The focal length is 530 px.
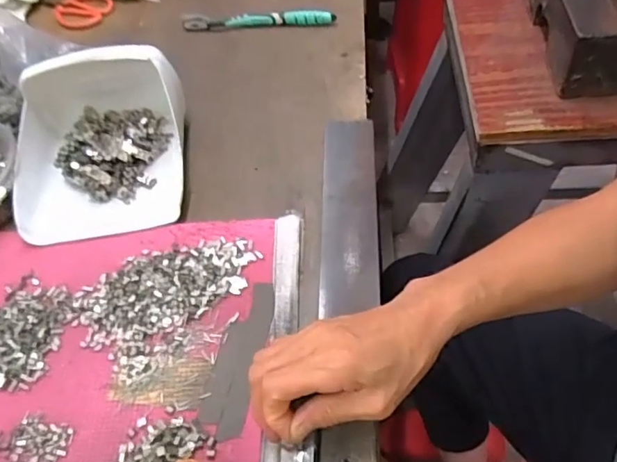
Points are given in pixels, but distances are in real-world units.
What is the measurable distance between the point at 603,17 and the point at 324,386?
463 millimetres

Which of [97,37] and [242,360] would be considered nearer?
[242,360]

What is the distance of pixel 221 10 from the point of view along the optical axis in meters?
0.71

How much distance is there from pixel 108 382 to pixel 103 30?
1.555 feet

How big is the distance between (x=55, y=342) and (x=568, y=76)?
0.55 meters

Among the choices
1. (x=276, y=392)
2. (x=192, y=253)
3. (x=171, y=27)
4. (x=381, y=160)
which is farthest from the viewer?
(x=381, y=160)

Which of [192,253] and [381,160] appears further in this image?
[381,160]

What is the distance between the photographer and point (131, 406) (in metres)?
0.39

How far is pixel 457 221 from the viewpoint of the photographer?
677 millimetres

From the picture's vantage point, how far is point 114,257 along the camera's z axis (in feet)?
1.54

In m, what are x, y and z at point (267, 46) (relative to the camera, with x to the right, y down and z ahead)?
(-0.047, -0.215, 0.626)

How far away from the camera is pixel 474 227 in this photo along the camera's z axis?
2.239 feet

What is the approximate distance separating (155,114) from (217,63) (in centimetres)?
10.0

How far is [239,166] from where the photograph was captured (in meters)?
0.53

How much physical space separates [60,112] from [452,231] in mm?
475

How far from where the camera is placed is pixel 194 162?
1.746 ft

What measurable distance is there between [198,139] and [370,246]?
223 millimetres

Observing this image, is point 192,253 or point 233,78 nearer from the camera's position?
point 192,253

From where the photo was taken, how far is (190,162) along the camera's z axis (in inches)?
20.94

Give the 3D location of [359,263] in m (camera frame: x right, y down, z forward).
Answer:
(0.043, 0.027, 0.444)

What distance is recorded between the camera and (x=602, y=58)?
1.745 feet

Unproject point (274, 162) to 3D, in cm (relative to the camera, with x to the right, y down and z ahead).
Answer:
(-3.4, -6.8, 53.1)

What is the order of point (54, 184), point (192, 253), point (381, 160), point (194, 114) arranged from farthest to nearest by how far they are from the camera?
point (381, 160)
point (194, 114)
point (54, 184)
point (192, 253)
